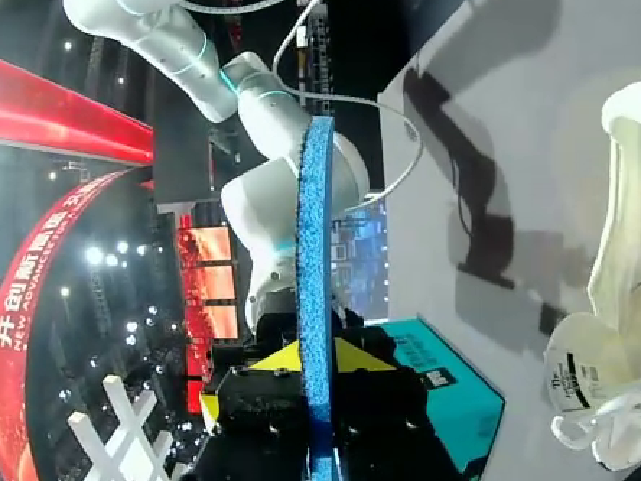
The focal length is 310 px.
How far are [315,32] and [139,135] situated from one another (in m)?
3.663

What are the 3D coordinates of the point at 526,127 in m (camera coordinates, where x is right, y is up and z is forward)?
(0.245, 0.134, 0.287)

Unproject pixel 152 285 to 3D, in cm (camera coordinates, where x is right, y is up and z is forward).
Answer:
(-341.7, -92.8, 550.5)

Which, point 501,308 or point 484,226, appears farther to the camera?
point 484,226

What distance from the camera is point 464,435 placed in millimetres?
345

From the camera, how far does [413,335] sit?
23.99 inches

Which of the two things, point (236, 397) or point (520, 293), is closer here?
point (236, 397)

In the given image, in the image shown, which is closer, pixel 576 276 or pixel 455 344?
pixel 576 276

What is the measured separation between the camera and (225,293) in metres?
5.961

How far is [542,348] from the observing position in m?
0.282

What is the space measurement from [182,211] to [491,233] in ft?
20.192

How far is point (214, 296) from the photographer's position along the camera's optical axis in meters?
5.954

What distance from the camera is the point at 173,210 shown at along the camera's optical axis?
5.683 metres

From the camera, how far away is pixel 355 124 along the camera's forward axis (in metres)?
2.172

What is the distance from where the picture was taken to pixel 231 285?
5.944 meters

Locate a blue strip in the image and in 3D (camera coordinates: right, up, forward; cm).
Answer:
(314,259), at (-0.2, -0.5, 7.4)

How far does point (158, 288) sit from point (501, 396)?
259.59 inches

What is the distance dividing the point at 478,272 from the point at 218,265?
19.406ft
